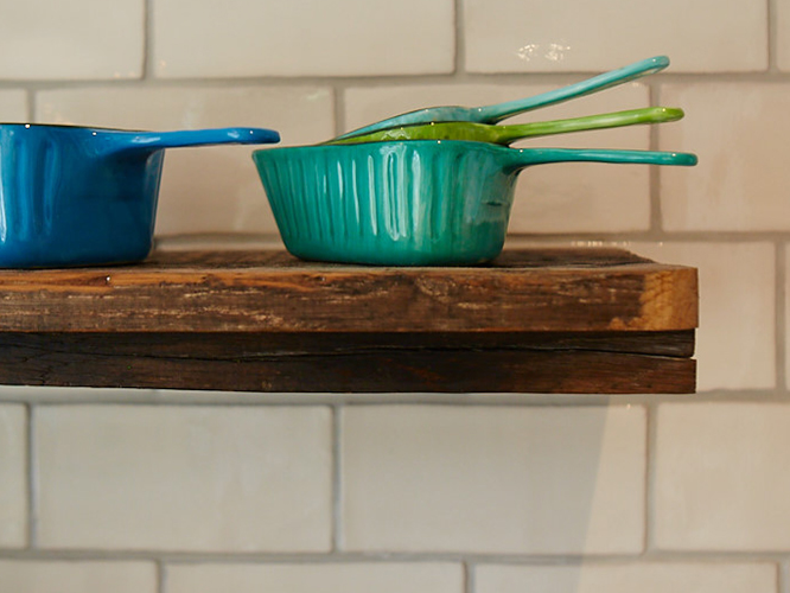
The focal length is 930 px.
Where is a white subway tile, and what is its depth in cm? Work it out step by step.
Location: (542, 183)
Opposite edges: (348, 88), (648, 193)
Apparent span = √((648 − 348)² + (193 − 88)²) = 318 px
True span ≈ 17.6 cm
Distance = focal length × true span / apparent span = 930 × 17.6 / 318 = 51.5 cm
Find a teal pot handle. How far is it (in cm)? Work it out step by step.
Location: (593, 157)
Opposite edges: (504, 159), (696, 158)
Apparent span = √((696 − 504)² + (159 − 158)²) = 192 px
True span ≈ 7.8 cm
Distance = focal length × true span / apparent span = 930 × 7.8 / 192 = 37.8 cm
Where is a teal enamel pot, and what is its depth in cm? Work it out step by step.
Location: (408, 198)
Opposite edges: (271, 206), (695, 160)
Apparent span = √((695 − 271)² + (206 − 160)²) = 426 px
True span ≈ 17.4 cm
Distance = focal length × true span / apparent span = 930 × 17.4 / 426 = 38.0 cm
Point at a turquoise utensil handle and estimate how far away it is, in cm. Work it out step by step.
Location: (572, 89)
Opposite edges: (478, 118), (667, 61)
Apparent span = √((667 − 478)² + (118 − 61)²) = 197 px
True span ≈ 8.7 cm
Distance = focal length × true span / apparent span = 930 × 8.7 / 197 = 41.1 cm
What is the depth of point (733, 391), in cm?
51.3
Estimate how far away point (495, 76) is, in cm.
51.4
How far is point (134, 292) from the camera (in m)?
0.35
